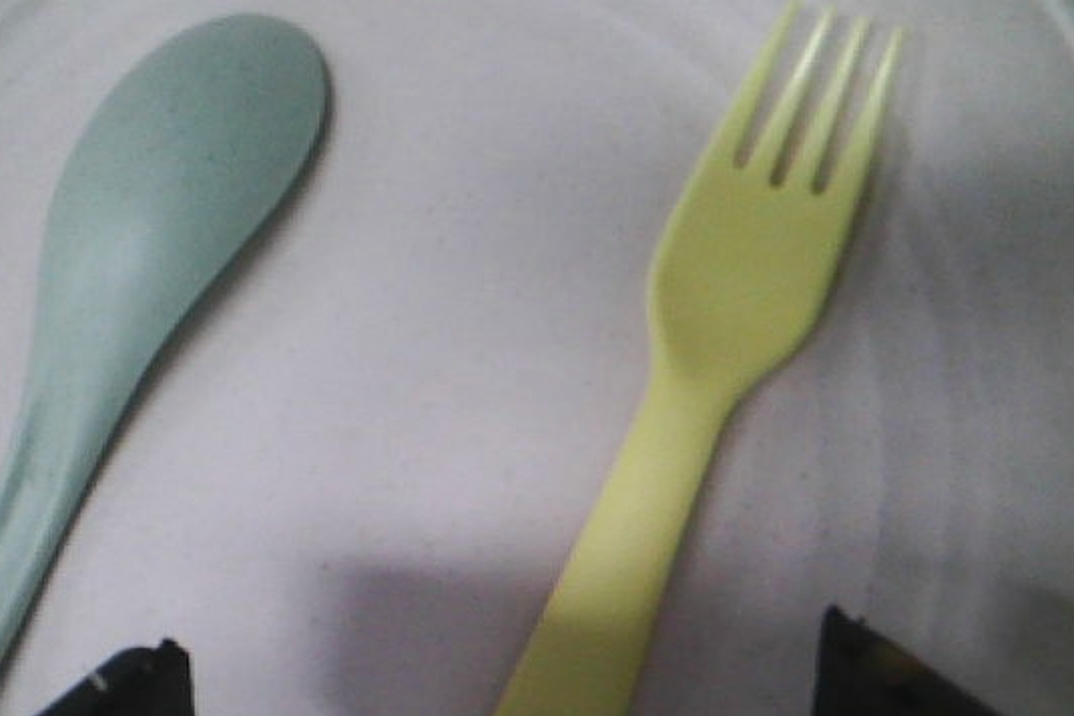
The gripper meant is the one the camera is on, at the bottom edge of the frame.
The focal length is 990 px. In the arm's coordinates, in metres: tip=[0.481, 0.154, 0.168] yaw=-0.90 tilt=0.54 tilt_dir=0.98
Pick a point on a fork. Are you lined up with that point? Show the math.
Fork: pixel (687, 486)
Spot straight below the gripper: (537, 689)
Offset right in the image ≈ 0.022 m
Offset up in the image ≈ 0.028 m
Image right, in the arm's axes = (cos(yaw), sin(yaw)) = (cos(-0.90), sin(-0.90)) = (0.622, -0.783)
Image up, in the arm's axes = (-sin(yaw), cos(yaw)) = (0.783, 0.622)
Move = offset right * image right + offset up * image up = 0.022 * (0.622, -0.783) + 0.028 * (0.783, 0.622) = (0.036, 0.000) m
Target = tip + move = (0.481, 0.154) + (0.036, 0.000) = (0.517, 0.154) m
Distance to move = sqrt(0.036^2 + 0.000^2) = 0.036 m
Lined up (within 0.02 m)? 0.036 >= 0.02, so no
